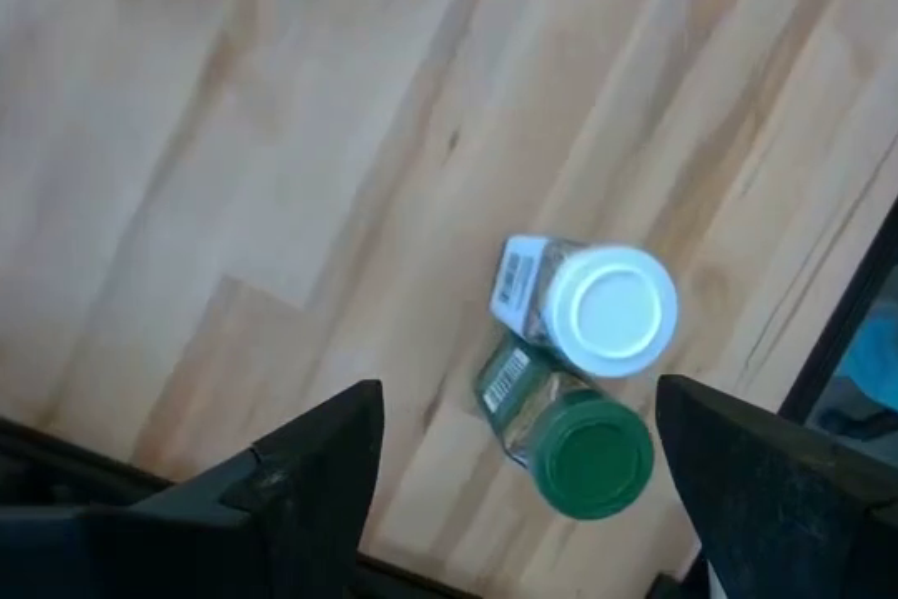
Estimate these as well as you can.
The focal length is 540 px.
Q: To get the green-lidded jar at [586, 458] to the white-lidded jar at [606, 311], which way does it have to go in the frame: down or up?
A: Up.
Q: gripper close to the green-lidded jar at [586, 458]: should it move right or left to back off?
A: Left.
Q: Does the white-lidded jar at [606, 311] have to be shifted right or left in the frame to come in line with the gripper?
A: Left.
